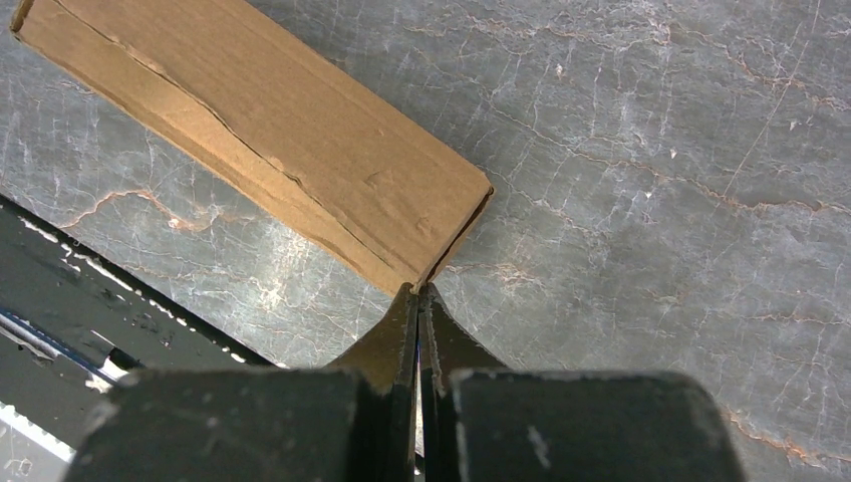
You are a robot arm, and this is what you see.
<question>Distance from the end of the fingers to the cardboard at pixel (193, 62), please. I need it in meters.</question>
<answer>0.117 meters</answer>
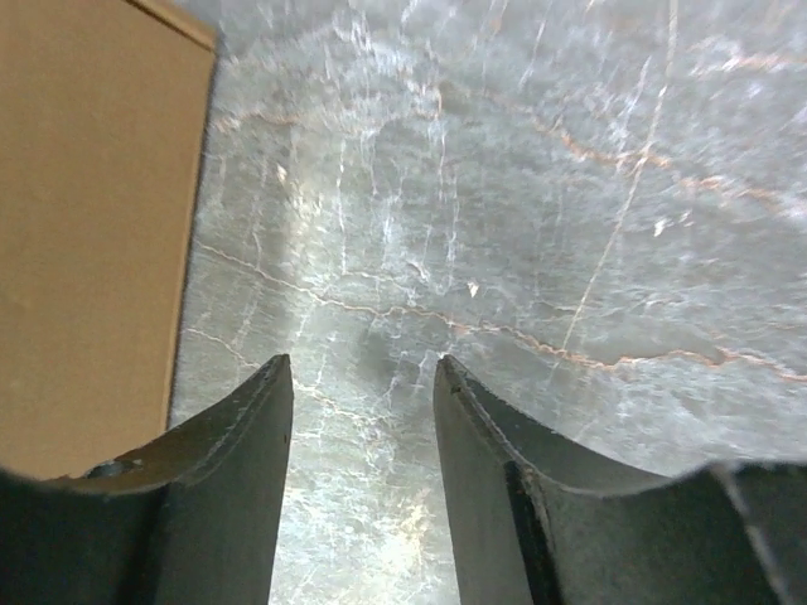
<question>Distance from the end of the fingers to the cardboard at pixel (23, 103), please. I need it in meters.</question>
<answer>0.100 meters</answer>
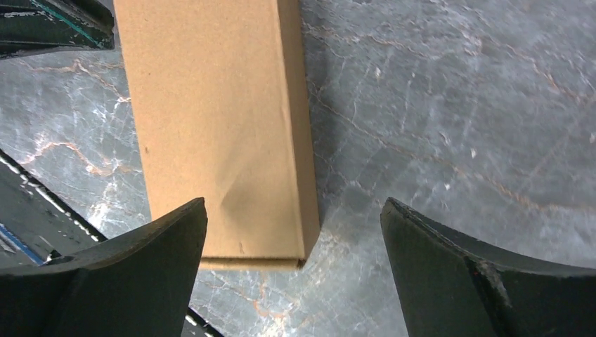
<question>Distance from the end of the fingers to the cardboard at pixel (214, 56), please. I need it in meters.</question>
<answer>0.084 meters</answer>
